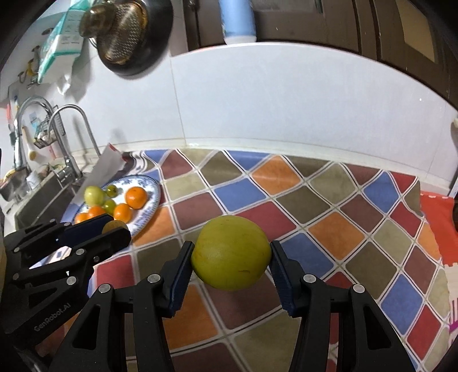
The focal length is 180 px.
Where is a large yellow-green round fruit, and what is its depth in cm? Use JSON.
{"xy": [231, 253], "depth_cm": 8.9}
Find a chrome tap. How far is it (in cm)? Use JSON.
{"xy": [88, 124], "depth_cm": 29.7}
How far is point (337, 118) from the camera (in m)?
0.248
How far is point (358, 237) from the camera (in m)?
0.203
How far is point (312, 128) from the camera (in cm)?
27.7
